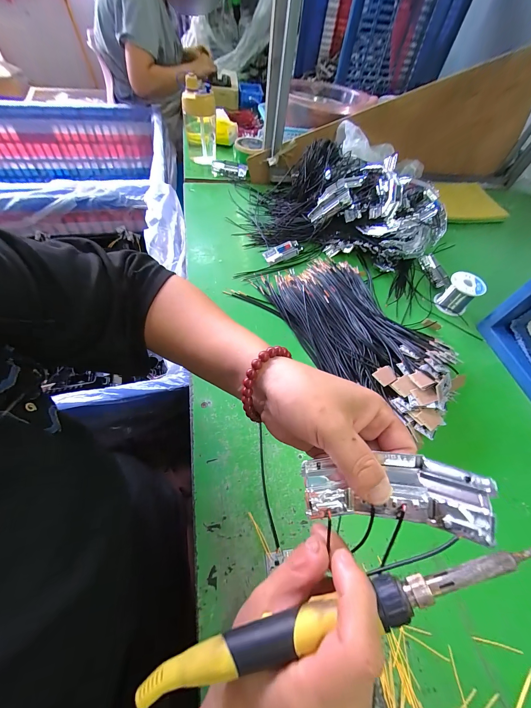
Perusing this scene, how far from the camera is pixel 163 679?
14.1 centimetres

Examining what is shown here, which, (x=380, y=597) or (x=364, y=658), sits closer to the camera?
(x=364, y=658)

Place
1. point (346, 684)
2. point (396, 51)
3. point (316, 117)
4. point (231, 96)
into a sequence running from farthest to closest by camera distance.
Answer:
1. point (231, 96)
2. point (396, 51)
3. point (316, 117)
4. point (346, 684)

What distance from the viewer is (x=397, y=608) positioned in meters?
0.13

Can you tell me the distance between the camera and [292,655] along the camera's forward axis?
133mm

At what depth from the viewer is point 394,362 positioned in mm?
433

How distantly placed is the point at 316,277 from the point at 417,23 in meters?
1.01

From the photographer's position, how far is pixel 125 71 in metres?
1.10

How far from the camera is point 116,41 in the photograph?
105.7 cm

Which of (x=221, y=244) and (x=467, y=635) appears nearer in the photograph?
(x=467, y=635)

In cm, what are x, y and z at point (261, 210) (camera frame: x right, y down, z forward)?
(-1.0, -36.4, 69.5)

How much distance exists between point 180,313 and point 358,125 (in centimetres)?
77.5

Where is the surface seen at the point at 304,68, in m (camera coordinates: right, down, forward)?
(0.168, -1.235, 1.184)

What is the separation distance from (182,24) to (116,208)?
1.56 metres

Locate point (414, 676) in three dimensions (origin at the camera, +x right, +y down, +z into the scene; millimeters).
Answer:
(146, 315, 268)

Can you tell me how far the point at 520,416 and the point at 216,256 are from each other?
0.61 meters

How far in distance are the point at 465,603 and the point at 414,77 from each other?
1.49 metres

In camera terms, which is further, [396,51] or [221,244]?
[396,51]

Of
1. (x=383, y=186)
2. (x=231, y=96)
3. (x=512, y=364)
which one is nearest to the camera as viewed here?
(x=512, y=364)

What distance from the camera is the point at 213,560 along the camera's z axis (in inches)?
11.88

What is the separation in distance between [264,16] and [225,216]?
1.11 m

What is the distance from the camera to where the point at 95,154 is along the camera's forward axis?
1.25 m

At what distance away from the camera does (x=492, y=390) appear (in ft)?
1.50
